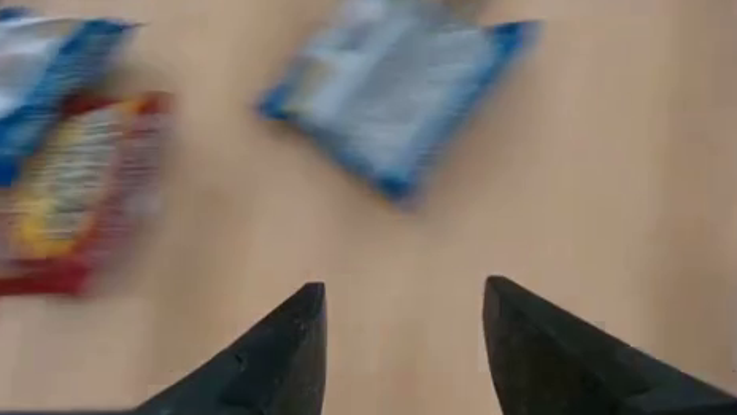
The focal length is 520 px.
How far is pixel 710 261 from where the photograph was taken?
30.3 centimetres

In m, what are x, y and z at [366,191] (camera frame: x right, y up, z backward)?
(-0.002, 0.010, -0.317)

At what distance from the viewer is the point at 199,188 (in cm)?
31.8

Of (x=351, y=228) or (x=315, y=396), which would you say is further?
(x=351, y=228)

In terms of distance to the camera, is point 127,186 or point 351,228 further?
point 351,228

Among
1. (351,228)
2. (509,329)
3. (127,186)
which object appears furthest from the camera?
(351,228)

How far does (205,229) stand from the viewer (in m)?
0.31

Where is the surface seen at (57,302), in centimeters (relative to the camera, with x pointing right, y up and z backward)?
(-18.4, -5.6, -29.6)

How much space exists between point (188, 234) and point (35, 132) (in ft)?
0.32

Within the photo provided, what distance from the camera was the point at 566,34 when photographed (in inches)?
13.73

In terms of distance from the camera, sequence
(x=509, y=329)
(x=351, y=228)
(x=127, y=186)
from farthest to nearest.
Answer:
(x=351, y=228), (x=127, y=186), (x=509, y=329)

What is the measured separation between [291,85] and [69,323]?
7.71 inches

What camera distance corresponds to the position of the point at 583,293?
298 mm

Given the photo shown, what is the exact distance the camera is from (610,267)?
11.89 inches

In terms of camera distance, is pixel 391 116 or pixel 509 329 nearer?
pixel 509 329

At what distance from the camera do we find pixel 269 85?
339mm

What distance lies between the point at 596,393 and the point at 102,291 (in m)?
0.30

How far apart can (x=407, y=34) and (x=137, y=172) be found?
0.579ft

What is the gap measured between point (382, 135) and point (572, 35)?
0.504 ft

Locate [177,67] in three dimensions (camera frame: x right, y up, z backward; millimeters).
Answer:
(-128, 93, -344)

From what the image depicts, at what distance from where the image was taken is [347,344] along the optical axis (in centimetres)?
28.9

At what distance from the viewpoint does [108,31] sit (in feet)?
0.99

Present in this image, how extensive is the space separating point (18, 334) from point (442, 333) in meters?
0.25
